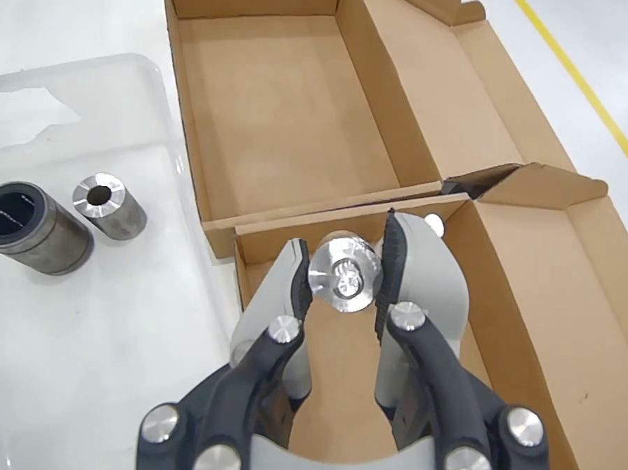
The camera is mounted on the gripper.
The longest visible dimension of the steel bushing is 62 millimetres.
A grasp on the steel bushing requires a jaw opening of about 37 millimetres.
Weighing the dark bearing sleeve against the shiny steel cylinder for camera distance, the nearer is the shiny steel cylinder.
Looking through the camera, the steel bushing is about 259 millimetres away.
